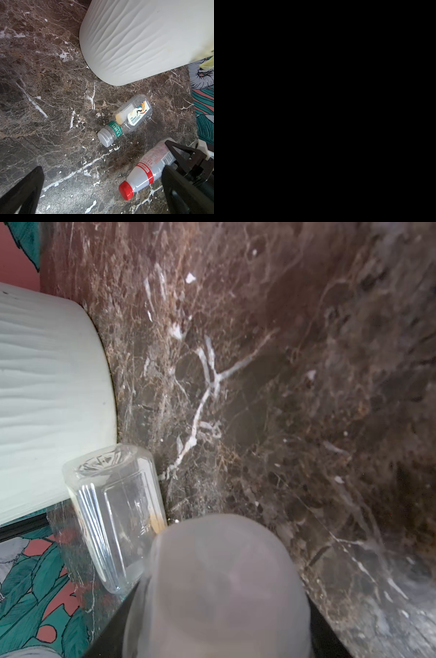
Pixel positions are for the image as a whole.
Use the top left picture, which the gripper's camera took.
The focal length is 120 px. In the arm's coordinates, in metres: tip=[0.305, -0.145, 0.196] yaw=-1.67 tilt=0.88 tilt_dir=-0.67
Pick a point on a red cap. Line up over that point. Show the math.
Red cap: pixel (126, 191)
Where the gripper would land: (50, 149)
Gap right in the picture ≈ 0.144 m
Gap up in the picture ≈ -0.080 m
Picture right, in the arm's axes = (cos(yaw), sin(yaw)) = (cos(-1.67), sin(-1.67)) = (-0.099, -0.995)
Picture up, in the arm's axes = (-sin(yaw), cos(yaw)) = (0.995, -0.099)
Move = gap right × picture right + gap up × picture up = 0.144 × (-0.099, -0.995) + (-0.080) × (0.995, -0.099) = (-0.094, -0.135) m
New position = tip + move = (0.305, -0.145) + (-0.094, -0.135) = (0.211, -0.280) m
Length of the move = √((-0.094)² + (-0.135)²) = 0.165 m
Lined up before moving (within 0.02 m)? 0.165 ≥ 0.02, so no
